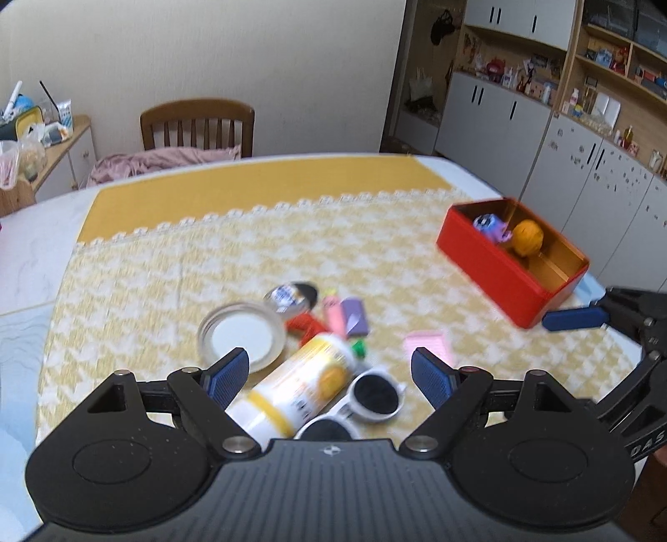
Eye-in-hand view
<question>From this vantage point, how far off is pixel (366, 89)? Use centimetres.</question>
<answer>approx. 120.5 cm</answer>
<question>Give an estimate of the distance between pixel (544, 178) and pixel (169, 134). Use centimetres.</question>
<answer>approx. 218.9 cm</answer>
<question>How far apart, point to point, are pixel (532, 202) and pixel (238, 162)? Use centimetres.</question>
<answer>approx. 208.2 cm</answer>
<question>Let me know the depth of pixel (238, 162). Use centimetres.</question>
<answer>approx. 54.9 cm</answer>
